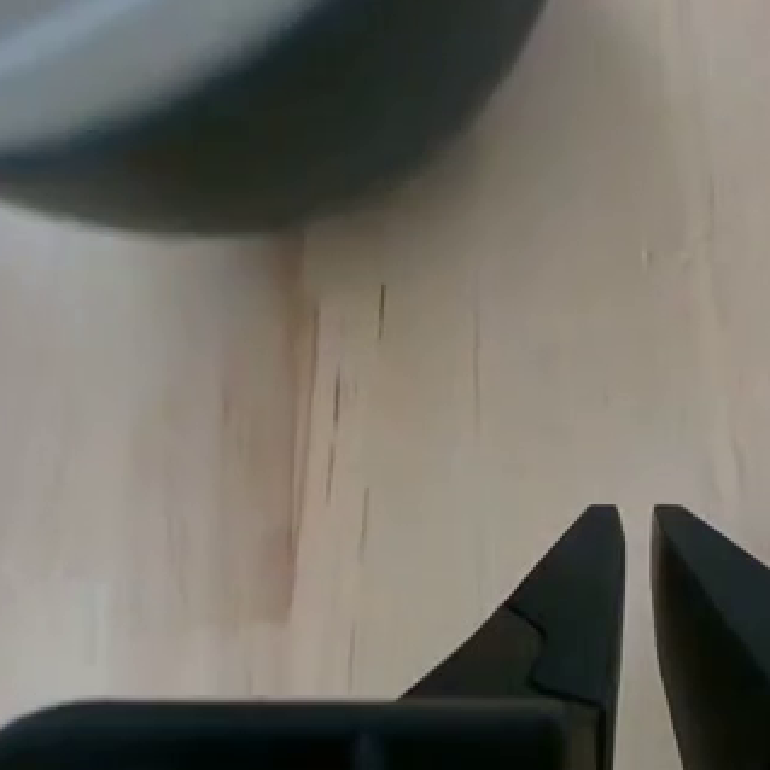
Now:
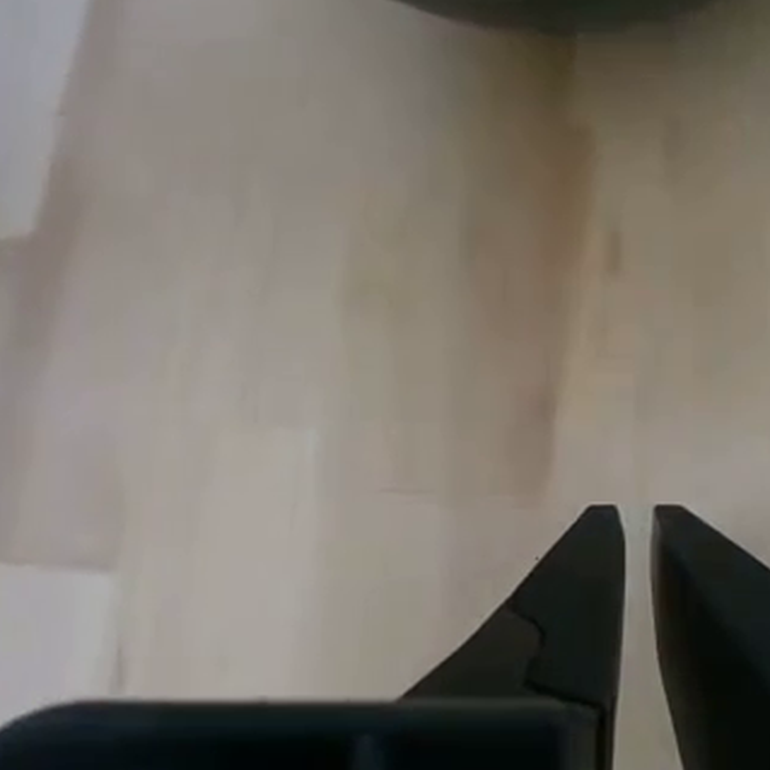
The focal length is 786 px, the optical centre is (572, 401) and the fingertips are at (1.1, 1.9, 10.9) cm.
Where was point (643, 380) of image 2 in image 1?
[368, 503]
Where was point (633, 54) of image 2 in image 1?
[349, 231]
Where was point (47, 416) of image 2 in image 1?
out of view
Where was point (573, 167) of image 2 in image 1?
[302, 330]
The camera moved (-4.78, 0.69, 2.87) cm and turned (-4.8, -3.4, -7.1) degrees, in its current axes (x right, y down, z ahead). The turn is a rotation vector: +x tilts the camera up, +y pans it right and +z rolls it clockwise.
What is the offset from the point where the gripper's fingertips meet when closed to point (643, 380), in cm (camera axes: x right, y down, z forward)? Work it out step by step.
In image 1: (368, 503)
Lens distortion: small
Without the rotation = (368, 503) rotated by (4.8, 3.4, 7.1) degrees = (411, 413)
Shift in x = 411 - 643 = -232 px
Pixels from centre = 411 - 572 = -161 px
Depth = (focal length * move right - pixels from centre * move ahead) / shift = (786 * (-4.78) - (-161) * 2.87) / (-232) = (-3757.08 - (-462.07)) / (-232) = -3295.01 / (-232) = 14.2 cm
Right of the camera = (x - centre x) * depth / focal length = (643 - 572) * 14.2 / 786 = 1.3 cm
Down from the camera = (y - centre y) * depth / focal length = (380 - 401) * 14.2 / 786 = -0.4 cm
From the fingertips = (right, down, depth) - fingertips = (1.3, -0.4, 14.2) - (1.1, 1.9, 10.9) = (0.2, -2.3, 3.3) cm
If I closed now, would that point be between the fingertips? no
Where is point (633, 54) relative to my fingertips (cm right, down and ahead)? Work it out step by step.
In image 1: (349, 231)
Lens distortion: small
Without the rotation = (349, 231) rotated by (4.8, 3.4, 7.1) degrees = (421, 140)
Shift in x = 421 - 633 = -212 px
Pixels from centre = 421 - 572 = -151 px
Depth = (focal length * move right - pixels from centre * move ahead) / shift = (786 * (-4.78) - (-151) * 2.87) / (-212) = (-3757.08 - (-433.37)) / (-212) = -3323.71 / (-212) = 15.7 cm
Right of the camera = (x - centre x) * depth / focal length = (633 - 572) * 15.7 / 786 = 1.2 cm
Down from the camera = (y - centre y) * depth / focal length = (54 - 401) * 15.7 / 786 = -6.9 cm
From the fingertips = (right, down, depth) - fingertips = (1.2, -6.9, 15.7) - (1.1, 1.9, 10.9) = (0.1, -8.8, 4.8) cm
If I closed now, would that point be between the fingertips? no
